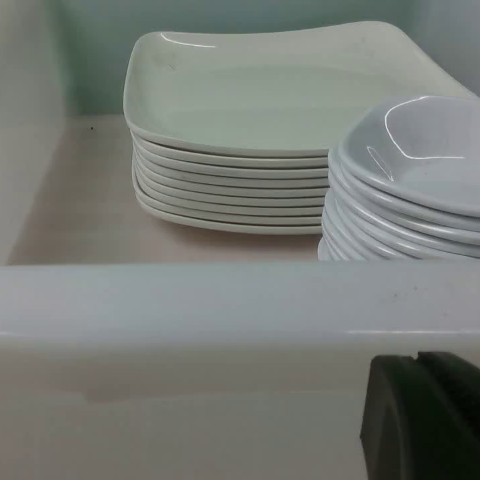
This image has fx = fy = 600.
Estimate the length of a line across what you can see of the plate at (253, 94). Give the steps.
True span: about 25.1 cm
Edge pixels: (123, 100), (458, 83)
Apparent span = sqrt((458 - 123)^2 + (100 - 83)^2) = 335 px
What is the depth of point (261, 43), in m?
0.554
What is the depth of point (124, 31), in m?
0.572
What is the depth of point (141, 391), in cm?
13.8
